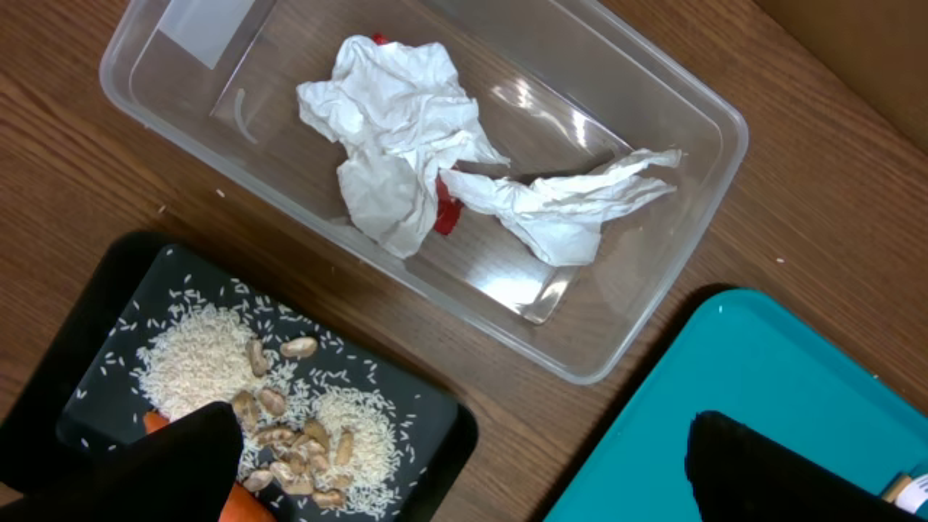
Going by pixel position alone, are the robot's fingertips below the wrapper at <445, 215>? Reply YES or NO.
YES.

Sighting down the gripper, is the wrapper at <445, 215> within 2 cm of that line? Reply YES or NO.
NO.

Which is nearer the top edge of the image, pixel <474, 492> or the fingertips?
The fingertips.

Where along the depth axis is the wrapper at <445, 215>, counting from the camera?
32 cm.

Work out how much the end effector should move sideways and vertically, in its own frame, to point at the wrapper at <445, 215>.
1 cm left and 4 cm down.

